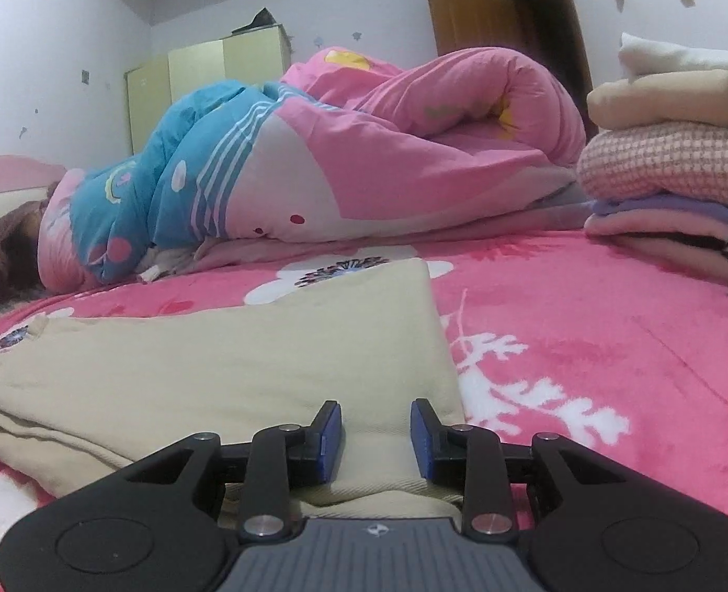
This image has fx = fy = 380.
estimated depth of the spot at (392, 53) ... 234.2 cm
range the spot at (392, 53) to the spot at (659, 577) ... 289.5 cm
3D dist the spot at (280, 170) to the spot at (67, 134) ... 182.2 cm
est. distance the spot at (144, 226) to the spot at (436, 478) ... 80.9 cm
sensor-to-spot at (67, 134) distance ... 144.5 cm
